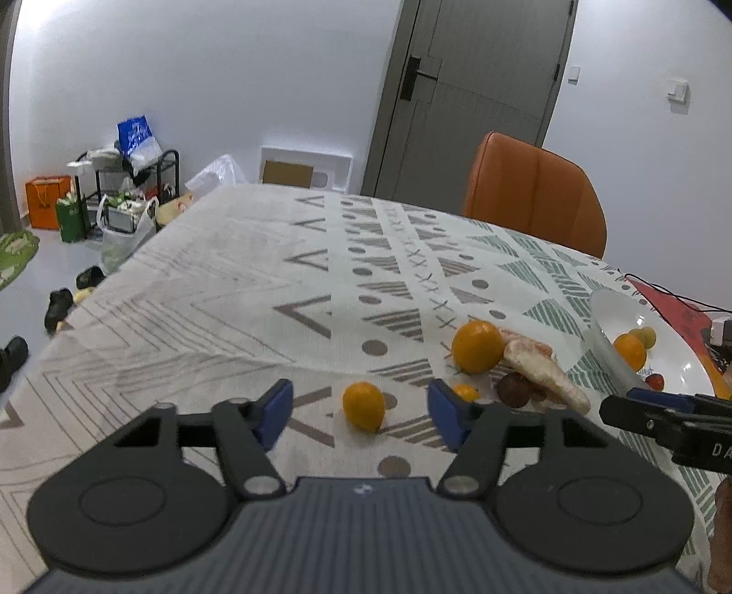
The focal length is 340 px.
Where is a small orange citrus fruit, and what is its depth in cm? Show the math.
Position in the image: (364, 407)
Edge pixels: (343, 395), (384, 415)
Apparent size = √((384 − 343)² + (415 − 395)²) = 46 px
Real size ≈ 2.6 cm
Distance = focal length × real size / apparent size = 340 × 2.6 / 46 = 19.2 cm
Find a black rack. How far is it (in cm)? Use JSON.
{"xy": [169, 159], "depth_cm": 146.3}
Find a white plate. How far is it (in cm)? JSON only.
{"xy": [616, 314], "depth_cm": 33.3}
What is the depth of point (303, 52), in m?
1.264
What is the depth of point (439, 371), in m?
0.237
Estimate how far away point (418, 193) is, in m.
1.700
